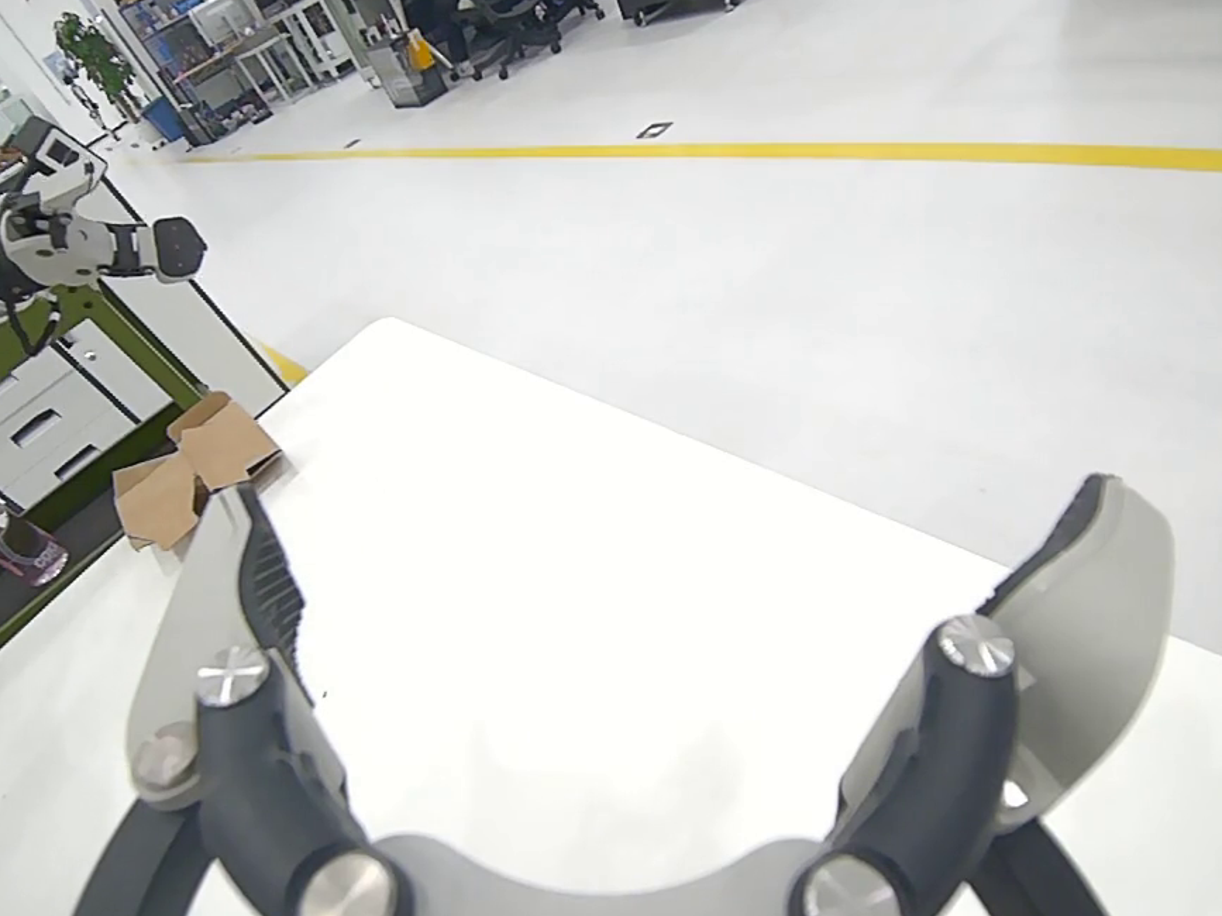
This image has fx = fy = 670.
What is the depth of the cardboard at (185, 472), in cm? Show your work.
Real span ≈ 14.8 cm
Opposite edges: (121, 526), (252, 417)
Span in pixels = √((252 - 121)² + (526 - 417)²) = 170 px
Distance from the camera = focal length · real span / span in pixels = 670 · 14.8 / 170 = 58.3 cm
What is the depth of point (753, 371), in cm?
145.4
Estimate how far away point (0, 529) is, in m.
0.820
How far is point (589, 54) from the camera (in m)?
3.414
